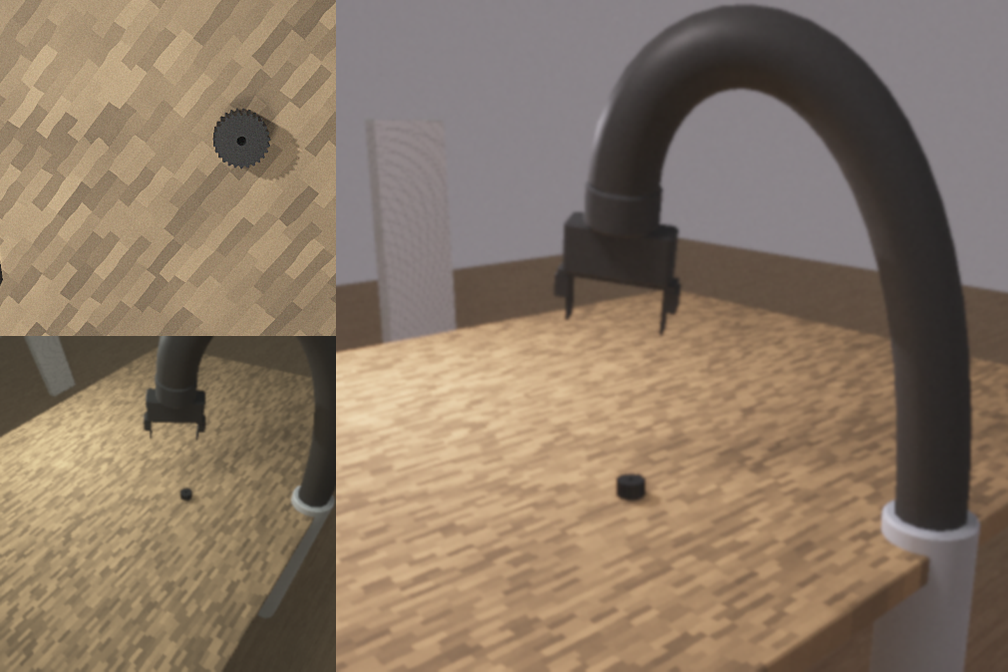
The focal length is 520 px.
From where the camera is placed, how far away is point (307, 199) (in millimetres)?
307

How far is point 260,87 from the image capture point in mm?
293

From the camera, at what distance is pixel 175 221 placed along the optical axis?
319 mm

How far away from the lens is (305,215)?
310mm

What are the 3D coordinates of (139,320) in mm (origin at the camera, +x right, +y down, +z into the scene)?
(-18, 97, 338)

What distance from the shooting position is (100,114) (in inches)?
12.04

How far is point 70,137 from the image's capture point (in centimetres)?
31.1

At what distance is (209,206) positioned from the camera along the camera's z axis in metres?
0.314

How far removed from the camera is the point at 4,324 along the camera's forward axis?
0.349 metres

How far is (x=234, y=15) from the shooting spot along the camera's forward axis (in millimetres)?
284
